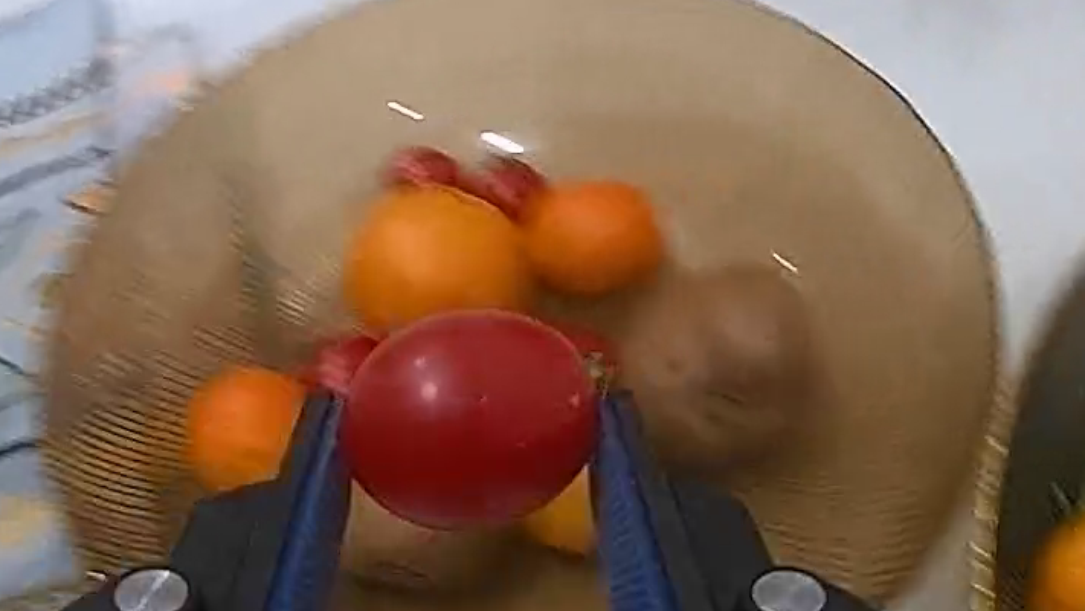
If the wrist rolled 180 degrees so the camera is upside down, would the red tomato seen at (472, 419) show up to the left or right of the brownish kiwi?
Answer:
right
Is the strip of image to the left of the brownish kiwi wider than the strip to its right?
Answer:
yes
